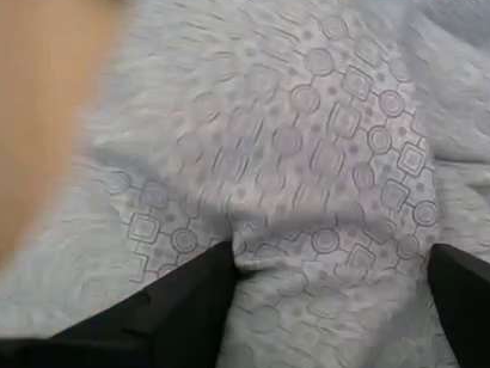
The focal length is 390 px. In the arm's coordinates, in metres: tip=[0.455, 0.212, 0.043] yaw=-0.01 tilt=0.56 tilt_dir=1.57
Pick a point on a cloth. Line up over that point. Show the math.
Cloth: pixel (331, 239)
Going straight down, the gripper lands at: (338, 265)
Offset right in the picture ≈ -0.002 m
Offset up in the picture ≈ 0.006 m
Picture right, in the arm's axes = (cos(yaw), sin(yaw)) = (cos(-0.01), sin(-0.01)) = (1.000, -0.010)
Picture up, in the arm's axes = (-sin(yaw), cos(yaw)) = (0.010, 1.000)
Move = offset right × picture right + offset up × picture up = -0.002 × (1.000, -0.010) + 0.006 × (0.010, 1.000) = (-0.002, 0.006) m
New position = tip + move = (0.455, 0.212) + (-0.002, 0.006) = (0.453, 0.218) m
Length of the move = √((-0.002)² + 0.006²) = 0.006 m
Lined up already (within 0.02 m)? 0.006 < 0.02, so yes
